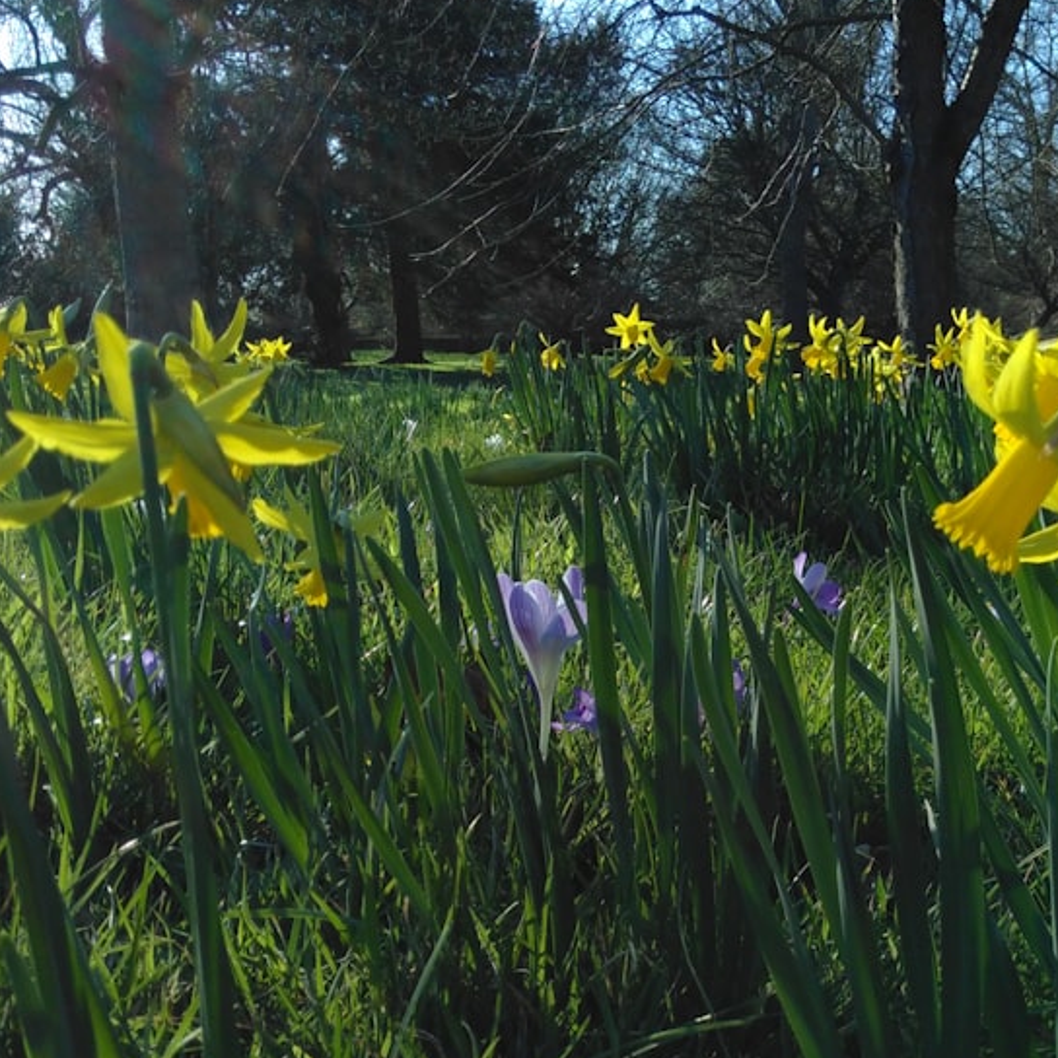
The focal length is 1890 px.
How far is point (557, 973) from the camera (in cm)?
62.6
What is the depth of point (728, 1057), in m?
0.603
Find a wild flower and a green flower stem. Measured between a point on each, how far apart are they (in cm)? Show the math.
Wild flower: pixel (543, 633), depth ~ 71.8 cm
Green flower stem: pixel (201, 848), depth ~ 41.8 cm
Gap in the image plane ~ 8.0 cm
Depth gap = 71.8 - 41.8 = 30.0 cm
Distance = sqrt(gap in the image plane**2 + depth gap**2) = sqrt(8.0**2 + 30.0**2) = 31.0 cm
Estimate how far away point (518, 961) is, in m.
0.646
